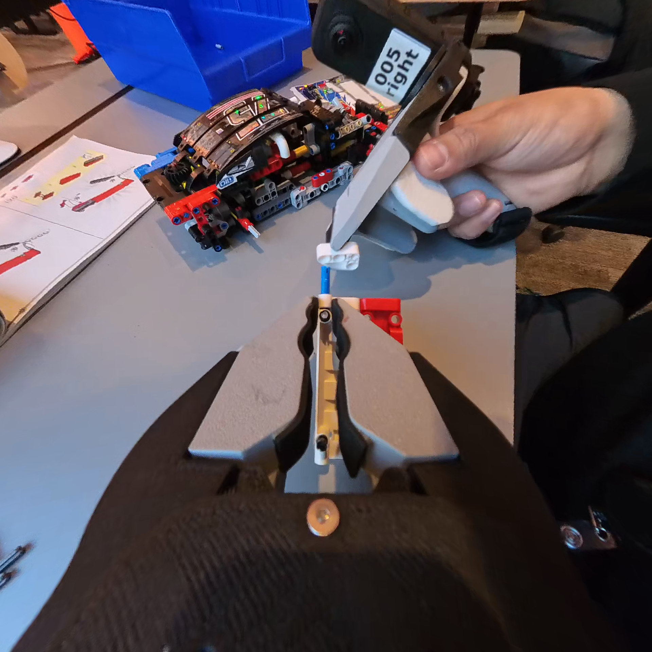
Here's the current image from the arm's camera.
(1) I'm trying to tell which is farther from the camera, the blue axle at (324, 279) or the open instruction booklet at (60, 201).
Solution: the open instruction booklet
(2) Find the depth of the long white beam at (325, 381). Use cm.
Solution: 14.3 centimeters
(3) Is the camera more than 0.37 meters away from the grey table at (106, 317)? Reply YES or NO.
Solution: NO
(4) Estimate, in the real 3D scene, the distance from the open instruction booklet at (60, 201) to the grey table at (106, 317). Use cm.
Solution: 19.1 centimeters
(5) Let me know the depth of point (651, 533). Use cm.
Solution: 12.4 centimeters
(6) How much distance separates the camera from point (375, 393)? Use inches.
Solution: 3.1 inches
